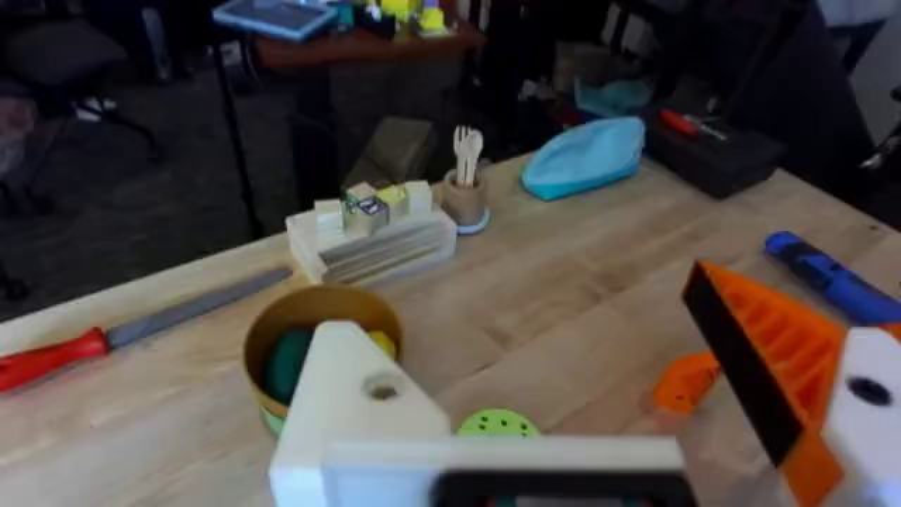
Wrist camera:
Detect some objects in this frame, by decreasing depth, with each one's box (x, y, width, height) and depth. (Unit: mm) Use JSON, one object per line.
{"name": "black case", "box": [642, 106, 142, 93], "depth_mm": 813}
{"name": "light blue pouch", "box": [521, 117, 124, 84], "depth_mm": 799}
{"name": "wooden cup", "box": [441, 169, 45, 58], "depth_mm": 694}
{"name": "wooden block", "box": [404, 180, 30, 35], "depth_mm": 647}
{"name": "wooden block", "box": [345, 182, 31, 24], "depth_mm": 635}
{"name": "wooden block", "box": [376, 186, 32, 37], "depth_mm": 633}
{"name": "wooden block", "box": [349, 196, 40, 38], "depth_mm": 609}
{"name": "wooden block", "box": [314, 199, 31, 35], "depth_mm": 601}
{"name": "orange plastic object", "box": [652, 352, 69, 62], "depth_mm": 510}
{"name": "brown round bowl", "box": [244, 284, 160, 134], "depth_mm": 497}
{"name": "lime green disc", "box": [458, 408, 83, 29], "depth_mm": 490}
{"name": "dark green ball", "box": [265, 330, 48, 76], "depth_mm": 457}

